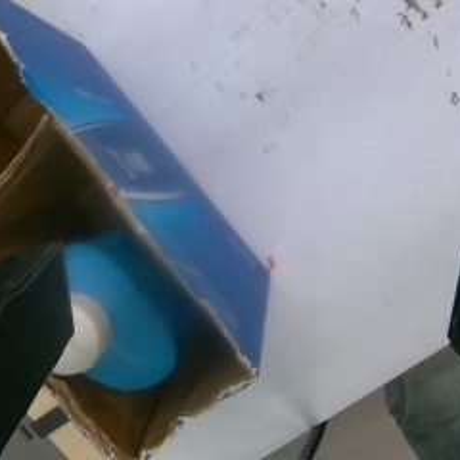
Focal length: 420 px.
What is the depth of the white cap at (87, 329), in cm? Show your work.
Real size ≈ 3.0 cm
Opposite edges: (77, 372), (94, 301)
Apparent size = sqrt((94 - 77)^2 + (372 - 301)^2) = 73 px
Distance = focal length * real size / apparent size = 420 * 3.0 / 73 = 17.3 cm
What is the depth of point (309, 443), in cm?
36.4
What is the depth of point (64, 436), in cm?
43.9
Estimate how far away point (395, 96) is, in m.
0.313
